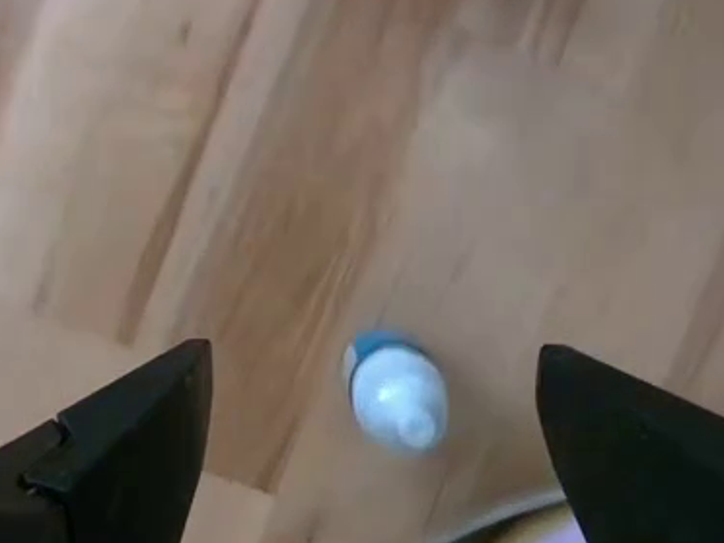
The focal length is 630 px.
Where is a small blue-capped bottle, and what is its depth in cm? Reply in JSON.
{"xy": [396, 386], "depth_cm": 11.0}
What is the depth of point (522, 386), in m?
0.150
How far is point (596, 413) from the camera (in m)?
0.089
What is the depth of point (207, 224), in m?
0.147
